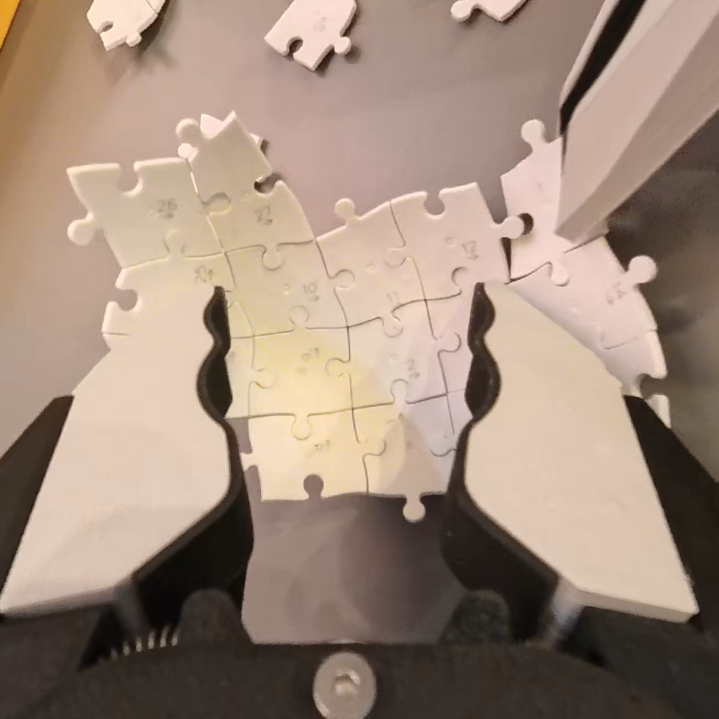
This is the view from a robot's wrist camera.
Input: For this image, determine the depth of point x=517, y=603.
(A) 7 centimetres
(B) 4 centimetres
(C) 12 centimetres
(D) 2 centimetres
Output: (A)
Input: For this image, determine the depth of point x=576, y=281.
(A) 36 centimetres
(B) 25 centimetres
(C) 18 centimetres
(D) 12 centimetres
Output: (D)
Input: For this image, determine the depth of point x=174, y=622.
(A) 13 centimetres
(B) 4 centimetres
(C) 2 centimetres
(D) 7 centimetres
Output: (D)
